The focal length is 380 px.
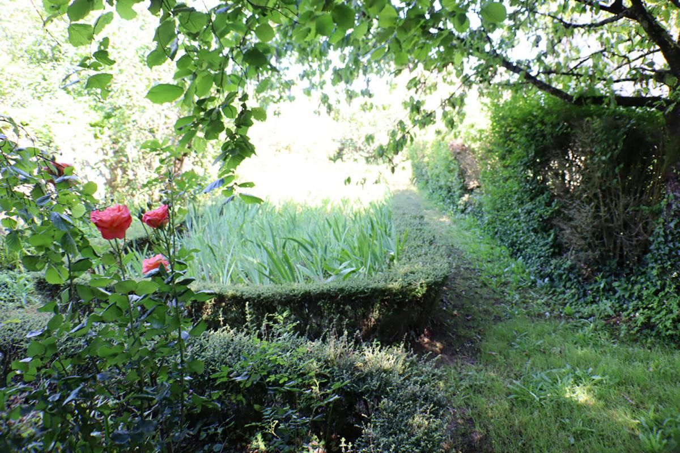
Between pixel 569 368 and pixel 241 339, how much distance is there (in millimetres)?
2760

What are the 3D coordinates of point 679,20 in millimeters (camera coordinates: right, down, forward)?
(3492, -2127, 3939)

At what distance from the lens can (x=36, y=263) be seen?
1.20 metres

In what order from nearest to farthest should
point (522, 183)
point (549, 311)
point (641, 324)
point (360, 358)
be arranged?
point (360, 358), point (641, 324), point (549, 311), point (522, 183)

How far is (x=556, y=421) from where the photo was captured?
262 cm

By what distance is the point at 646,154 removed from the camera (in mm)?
4199

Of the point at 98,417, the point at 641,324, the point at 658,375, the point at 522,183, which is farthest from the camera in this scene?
the point at 522,183

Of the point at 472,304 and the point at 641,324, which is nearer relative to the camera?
the point at 641,324

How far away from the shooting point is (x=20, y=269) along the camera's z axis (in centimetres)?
563

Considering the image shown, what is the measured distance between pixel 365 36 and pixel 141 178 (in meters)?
6.89

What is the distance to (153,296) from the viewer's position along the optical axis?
1.39 metres

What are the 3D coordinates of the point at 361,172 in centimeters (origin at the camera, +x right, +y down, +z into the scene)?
(90, -221, 1576)

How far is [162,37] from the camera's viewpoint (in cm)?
117

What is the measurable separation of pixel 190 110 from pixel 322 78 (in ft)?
8.75

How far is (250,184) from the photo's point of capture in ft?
4.78

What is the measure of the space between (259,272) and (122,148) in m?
6.03

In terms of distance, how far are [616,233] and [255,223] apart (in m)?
4.38

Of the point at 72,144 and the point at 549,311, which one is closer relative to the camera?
the point at 549,311

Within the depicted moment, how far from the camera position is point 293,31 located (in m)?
1.68

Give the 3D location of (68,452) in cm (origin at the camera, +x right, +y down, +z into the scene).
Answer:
(-81, 67, 114)

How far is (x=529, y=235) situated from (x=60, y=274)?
5894 millimetres

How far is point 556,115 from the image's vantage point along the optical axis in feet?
16.1

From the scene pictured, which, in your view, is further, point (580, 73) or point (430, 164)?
point (430, 164)
